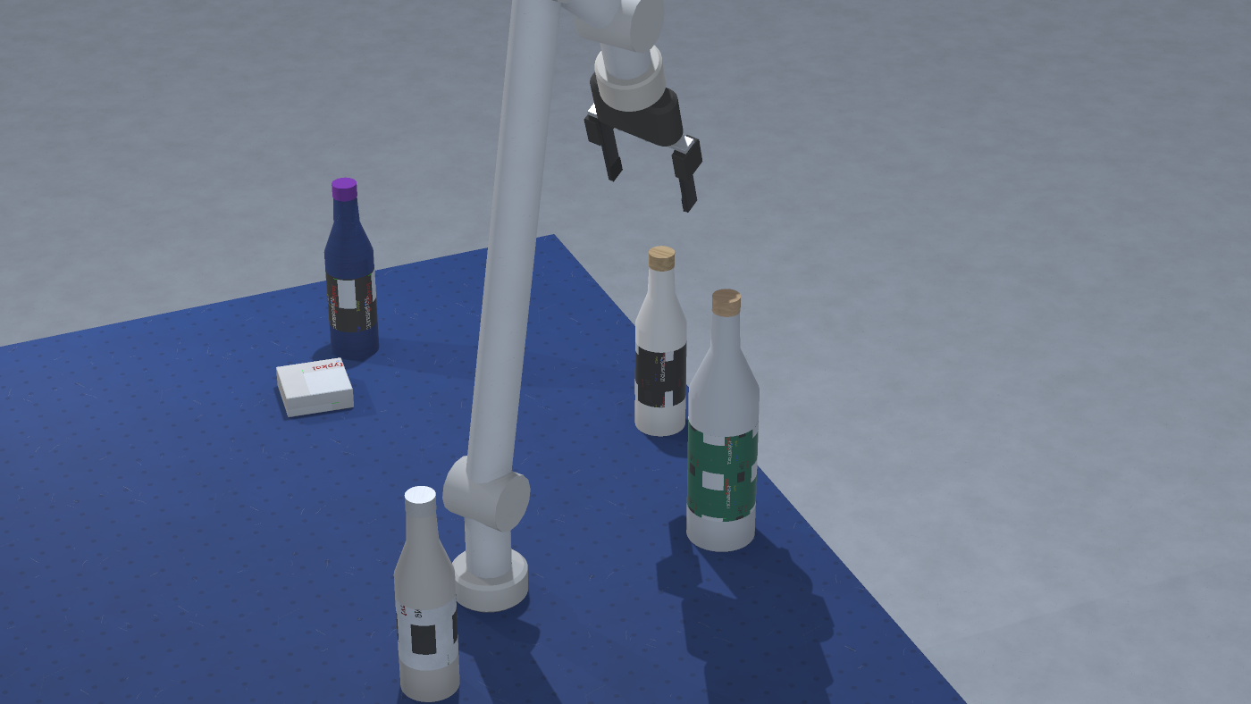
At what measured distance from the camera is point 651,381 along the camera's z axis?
2.758m

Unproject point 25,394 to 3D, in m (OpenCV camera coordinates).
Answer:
(-0.729, 0.052, 2.876)

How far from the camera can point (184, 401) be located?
2.862m

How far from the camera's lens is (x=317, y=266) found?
474.4 cm

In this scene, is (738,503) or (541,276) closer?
(738,503)

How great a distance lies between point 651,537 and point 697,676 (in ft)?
0.816

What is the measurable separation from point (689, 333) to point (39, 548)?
207.9 centimetres

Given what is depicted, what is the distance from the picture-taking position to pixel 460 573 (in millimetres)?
2502

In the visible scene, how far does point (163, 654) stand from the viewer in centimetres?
244.0

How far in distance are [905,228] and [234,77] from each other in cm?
167.3

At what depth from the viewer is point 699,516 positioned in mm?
2583

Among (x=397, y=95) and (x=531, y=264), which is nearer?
(x=531, y=264)

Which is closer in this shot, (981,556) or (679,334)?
(679,334)

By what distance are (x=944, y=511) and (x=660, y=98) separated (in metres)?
1.739

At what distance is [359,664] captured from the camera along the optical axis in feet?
7.958

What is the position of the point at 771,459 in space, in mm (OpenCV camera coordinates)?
(256, 188, 4142)

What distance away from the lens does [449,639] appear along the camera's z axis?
234.8 centimetres
